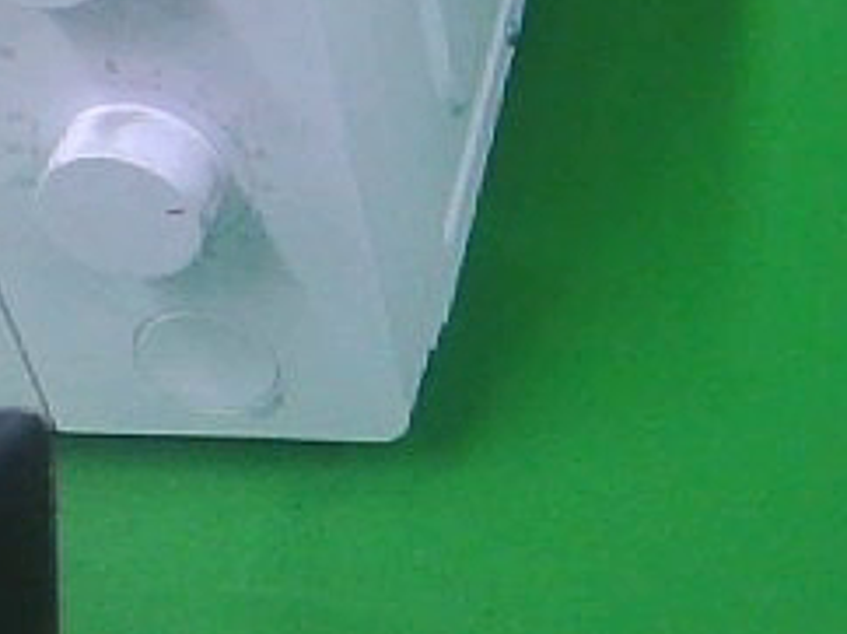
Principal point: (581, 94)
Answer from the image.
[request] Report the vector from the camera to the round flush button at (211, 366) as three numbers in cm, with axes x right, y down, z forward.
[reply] (-8.7, 6.5, 41.4)
